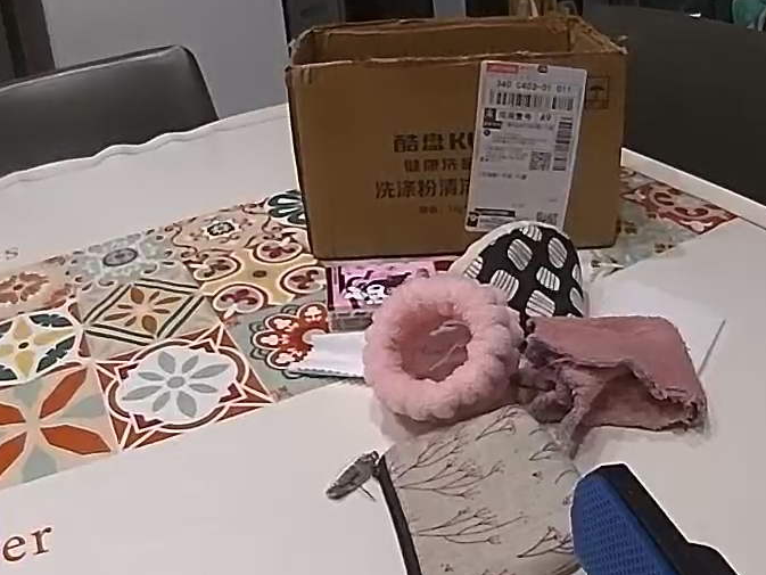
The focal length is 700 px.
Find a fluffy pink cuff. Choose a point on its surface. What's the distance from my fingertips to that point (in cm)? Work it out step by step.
Where the fingertips would meet: at (281, 454), depth ≈ 13.1 cm
Fluffy pink cuff: at (439, 358), depth ≈ 34.5 cm
Forward = object depth − fingertip depth = 34.5 − 13.1 = 21.4 cm
Right of the fingertips ≈ 7.9 cm
Down from the fingertips ≈ 0.9 cm
Total distance = √(forward² + right² + down²) = √(21.4² + 7.9² + 0.9²) = 22.8 cm
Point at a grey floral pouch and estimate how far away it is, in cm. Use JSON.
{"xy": [477, 495], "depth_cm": 28.4}
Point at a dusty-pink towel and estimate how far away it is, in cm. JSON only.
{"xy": [617, 368], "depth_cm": 31.2}
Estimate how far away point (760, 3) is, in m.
1.22
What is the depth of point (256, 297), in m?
0.49
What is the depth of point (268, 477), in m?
0.33
